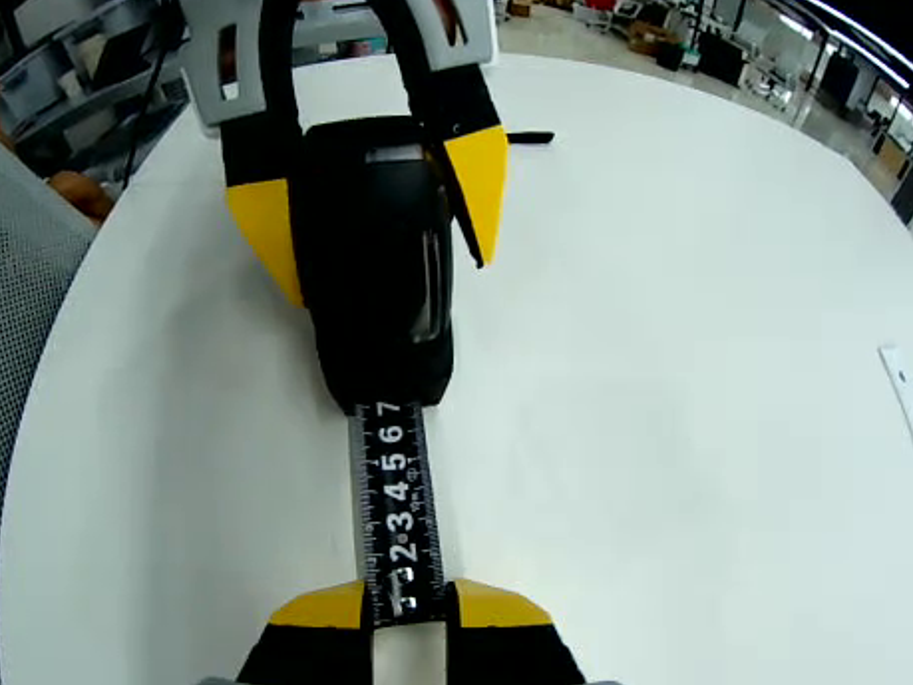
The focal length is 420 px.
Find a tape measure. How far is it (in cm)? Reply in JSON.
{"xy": [404, 582], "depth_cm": 11.4}
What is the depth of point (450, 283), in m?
0.122
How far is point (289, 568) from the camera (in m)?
0.128
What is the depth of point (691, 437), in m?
0.146
